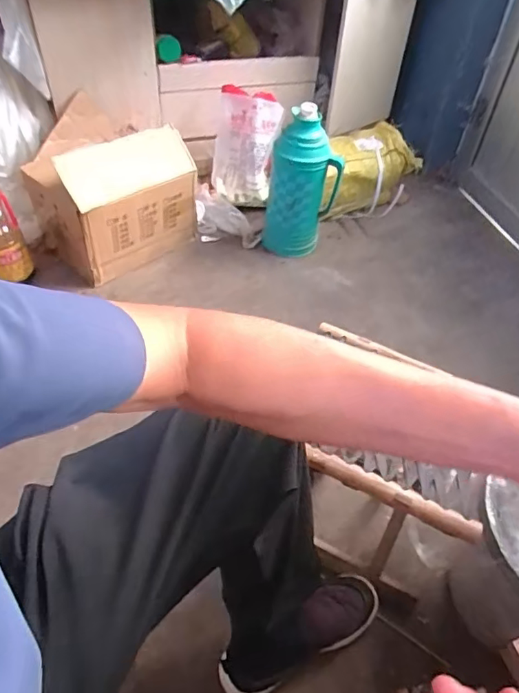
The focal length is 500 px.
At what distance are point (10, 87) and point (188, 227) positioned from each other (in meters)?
0.53

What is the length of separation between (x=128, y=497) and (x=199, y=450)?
76 mm

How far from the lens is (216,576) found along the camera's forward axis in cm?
78.2

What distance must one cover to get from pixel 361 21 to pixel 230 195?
59.3 centimetres

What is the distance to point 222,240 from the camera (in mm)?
1374

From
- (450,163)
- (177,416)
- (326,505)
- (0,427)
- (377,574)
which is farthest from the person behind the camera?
(450,163)

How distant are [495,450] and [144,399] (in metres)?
0.21

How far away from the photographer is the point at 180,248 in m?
1.34

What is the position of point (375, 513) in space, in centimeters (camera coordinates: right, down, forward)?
(20.2, 29.0, 87.8)

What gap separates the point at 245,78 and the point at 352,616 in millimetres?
1286

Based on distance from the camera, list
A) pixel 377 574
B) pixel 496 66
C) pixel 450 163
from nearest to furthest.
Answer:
pixel 377 574 < pixel 496 66 < pixel 450 163

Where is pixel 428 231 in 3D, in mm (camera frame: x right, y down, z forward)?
(505, -342, 1508)

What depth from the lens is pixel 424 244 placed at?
4.814 ft

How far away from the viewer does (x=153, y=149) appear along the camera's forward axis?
3.642 feet

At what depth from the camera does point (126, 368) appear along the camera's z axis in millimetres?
288

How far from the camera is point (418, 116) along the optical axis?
1.60m

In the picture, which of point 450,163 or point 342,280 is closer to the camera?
point 342,280

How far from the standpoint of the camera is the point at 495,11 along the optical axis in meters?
1.38

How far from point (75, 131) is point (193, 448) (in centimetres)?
105.6

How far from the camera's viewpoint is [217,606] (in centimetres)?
76.7

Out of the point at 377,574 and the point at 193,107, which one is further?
the point at 193,107

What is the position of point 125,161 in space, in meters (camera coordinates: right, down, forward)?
(-0.295, -0.407, 1.111)
